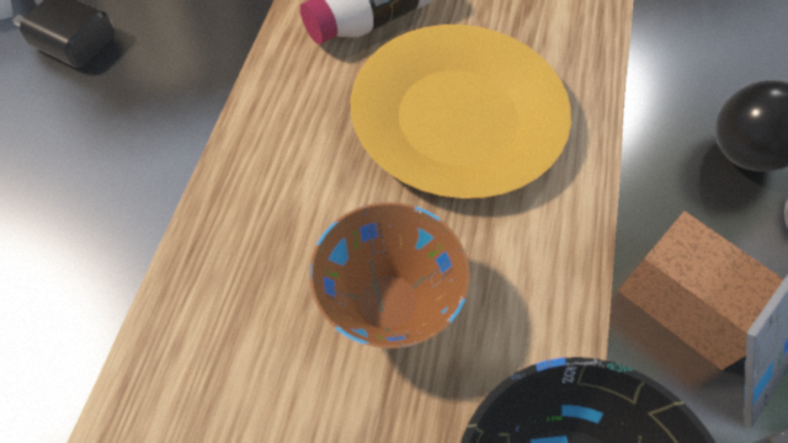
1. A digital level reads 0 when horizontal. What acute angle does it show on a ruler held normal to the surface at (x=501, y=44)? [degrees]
71
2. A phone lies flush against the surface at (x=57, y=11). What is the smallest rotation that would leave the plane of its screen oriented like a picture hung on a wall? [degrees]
90
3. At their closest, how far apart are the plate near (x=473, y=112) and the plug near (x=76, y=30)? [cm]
18.4
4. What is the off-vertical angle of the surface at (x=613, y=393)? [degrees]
26
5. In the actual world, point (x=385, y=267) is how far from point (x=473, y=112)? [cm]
13.2
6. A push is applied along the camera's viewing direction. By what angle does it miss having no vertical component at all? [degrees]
61
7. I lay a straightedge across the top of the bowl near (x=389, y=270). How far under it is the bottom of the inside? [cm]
4.2
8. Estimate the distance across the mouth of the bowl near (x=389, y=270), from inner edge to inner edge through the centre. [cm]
8.0
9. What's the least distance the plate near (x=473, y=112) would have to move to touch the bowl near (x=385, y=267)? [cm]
3.8
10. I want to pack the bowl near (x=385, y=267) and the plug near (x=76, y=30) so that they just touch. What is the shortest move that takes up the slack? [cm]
23.8
